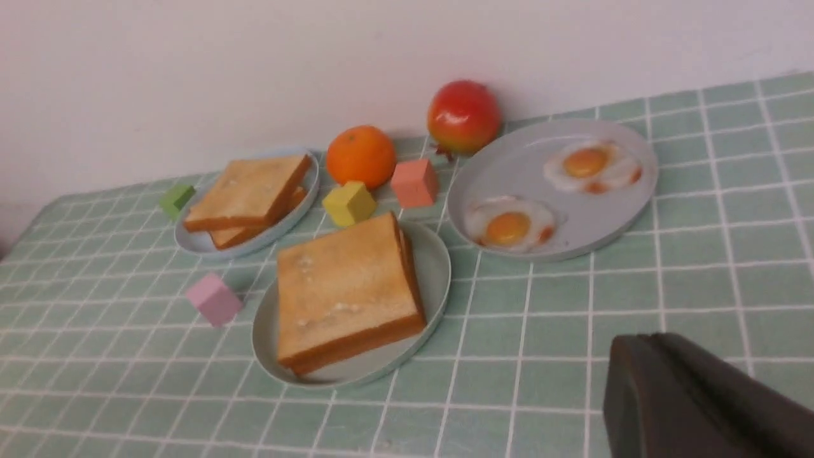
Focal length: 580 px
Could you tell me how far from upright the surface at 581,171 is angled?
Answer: 85 deg
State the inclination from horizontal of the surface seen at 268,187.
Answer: 1 deg
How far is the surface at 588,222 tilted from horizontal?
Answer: 0 deg
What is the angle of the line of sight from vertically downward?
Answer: 52 deg
